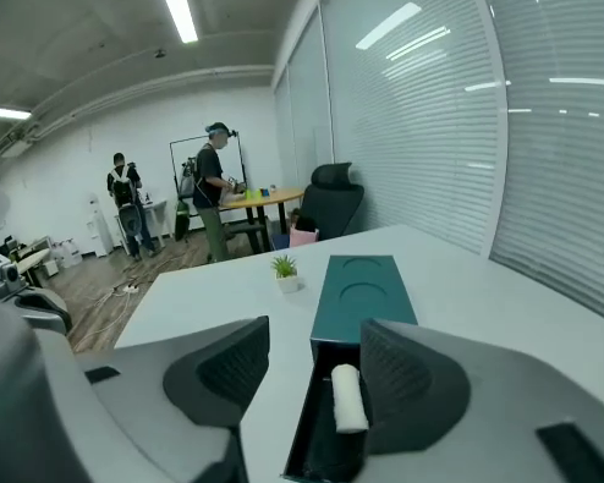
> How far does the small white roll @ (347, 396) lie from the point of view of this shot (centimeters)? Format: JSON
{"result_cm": 18.2}
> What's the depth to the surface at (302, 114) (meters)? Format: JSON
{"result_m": 1.749}
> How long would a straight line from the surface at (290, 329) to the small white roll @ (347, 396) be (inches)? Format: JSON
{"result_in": 6.9}
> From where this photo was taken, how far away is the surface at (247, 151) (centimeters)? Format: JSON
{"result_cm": 329.5}
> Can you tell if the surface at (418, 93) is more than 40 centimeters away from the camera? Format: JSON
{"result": true}
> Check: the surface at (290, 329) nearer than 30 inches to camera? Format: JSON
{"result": true}
